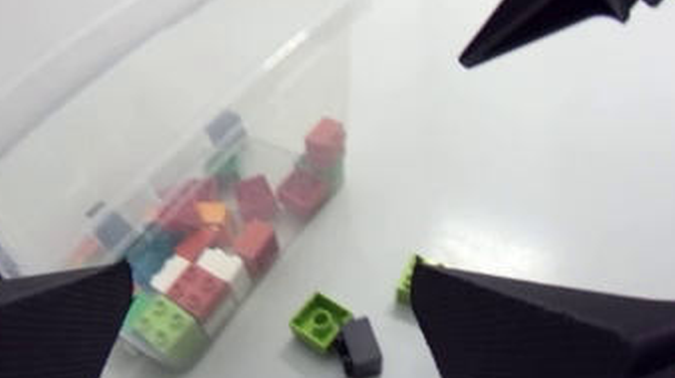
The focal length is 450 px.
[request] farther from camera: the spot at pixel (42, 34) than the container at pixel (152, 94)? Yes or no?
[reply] yes
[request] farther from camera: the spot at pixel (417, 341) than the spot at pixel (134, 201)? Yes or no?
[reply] yes
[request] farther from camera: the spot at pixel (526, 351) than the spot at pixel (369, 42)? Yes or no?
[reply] no
